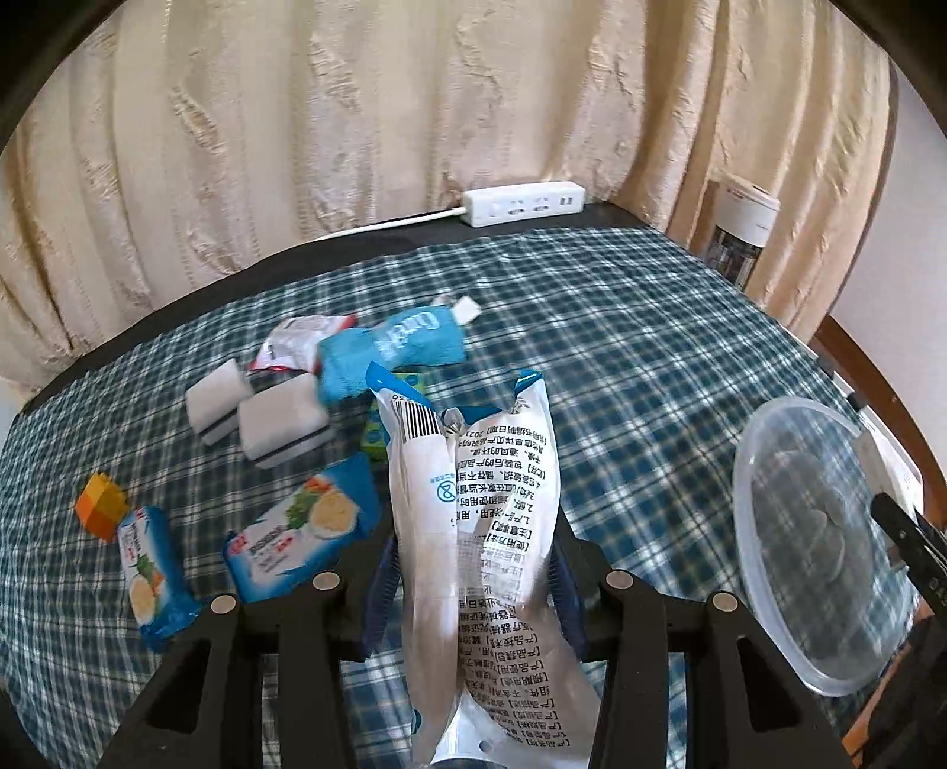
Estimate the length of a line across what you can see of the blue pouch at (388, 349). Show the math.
Real size ≈ 9.4 cm
Opposite edges: (322, 371), (460, 326)
Apparent size = √((460 − 322)² + (371 − 326)²) = 145 px
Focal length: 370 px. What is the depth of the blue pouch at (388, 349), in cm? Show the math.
Distance = focal length × real size / apparent size = 370 × 9.4 / 145 = 24.0 cm
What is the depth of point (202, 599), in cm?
15.0
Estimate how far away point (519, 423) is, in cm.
10.3
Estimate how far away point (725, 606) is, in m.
0.06
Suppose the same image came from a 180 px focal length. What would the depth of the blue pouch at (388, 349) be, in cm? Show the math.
Distance = focal length × real size / apparent size = 180 × 9.4 / 145 = 11.7 cm
